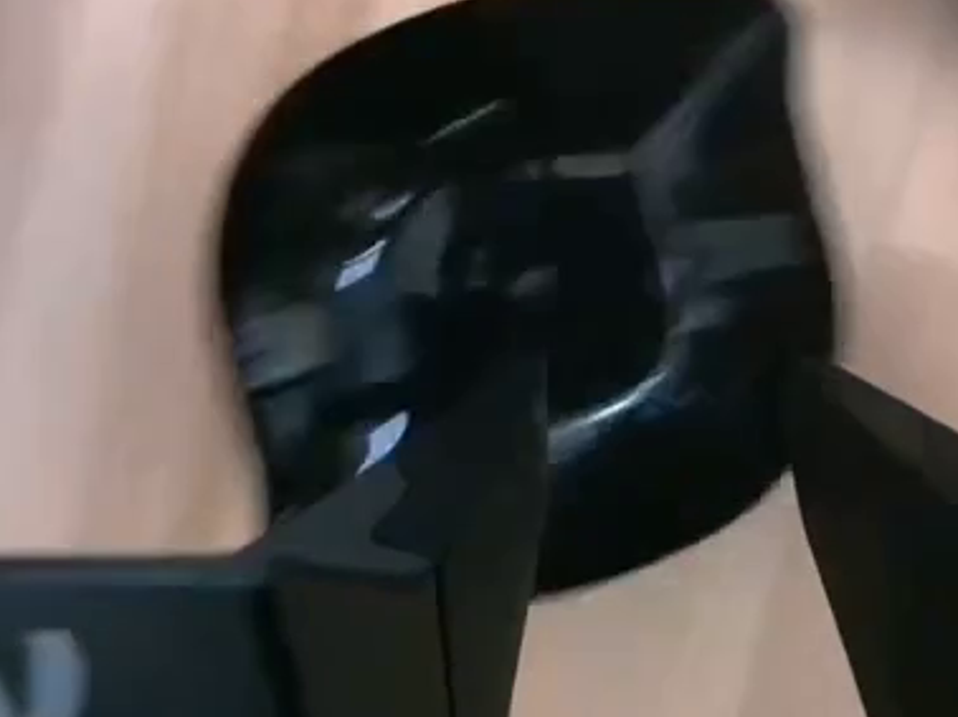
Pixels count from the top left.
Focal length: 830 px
Input: Need to align with the rounded black mini plate at 510,272: what's my horizontal and vertical correction?
Output: Move 24 mm to the left and 9 mm up.
